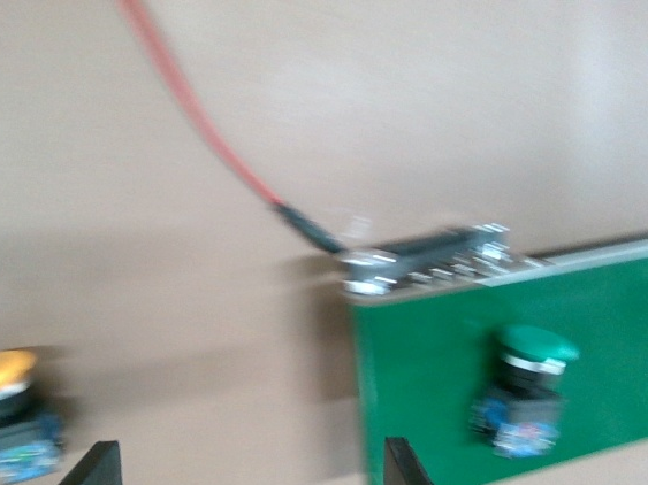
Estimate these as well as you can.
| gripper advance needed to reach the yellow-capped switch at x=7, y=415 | 10.2 cm |
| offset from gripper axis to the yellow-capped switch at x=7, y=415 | left: 15.8 cm, down: 2.9 cm |
